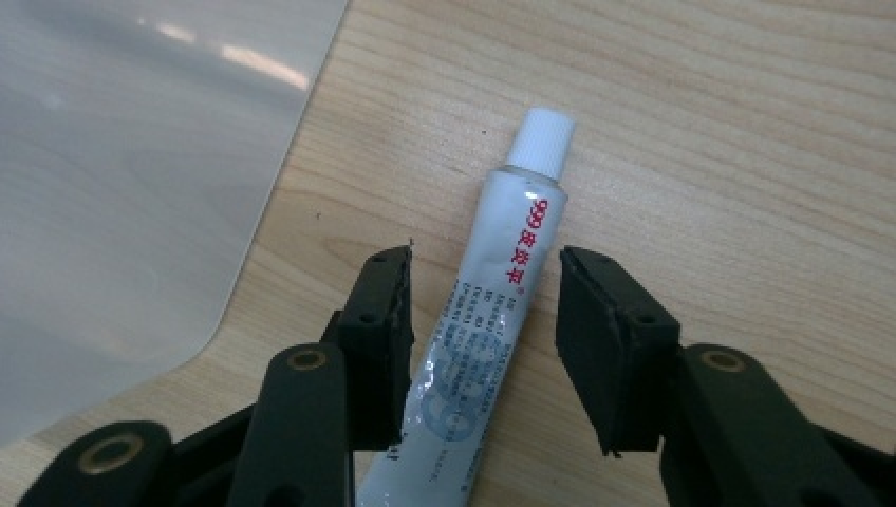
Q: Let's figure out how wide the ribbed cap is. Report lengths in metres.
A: 0.013 metres
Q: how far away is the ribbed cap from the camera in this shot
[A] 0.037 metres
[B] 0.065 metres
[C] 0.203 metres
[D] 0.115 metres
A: [D] 0.115 metres
